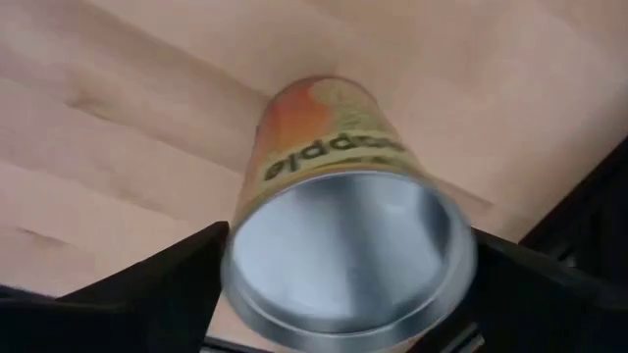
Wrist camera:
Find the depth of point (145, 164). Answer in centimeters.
16.9 cm
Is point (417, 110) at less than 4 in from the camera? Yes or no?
No
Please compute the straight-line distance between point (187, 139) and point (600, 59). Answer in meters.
0.201 m
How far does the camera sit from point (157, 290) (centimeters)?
6.3 cm
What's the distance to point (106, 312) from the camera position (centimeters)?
4.9 cm
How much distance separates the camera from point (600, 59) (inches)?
5.8 in
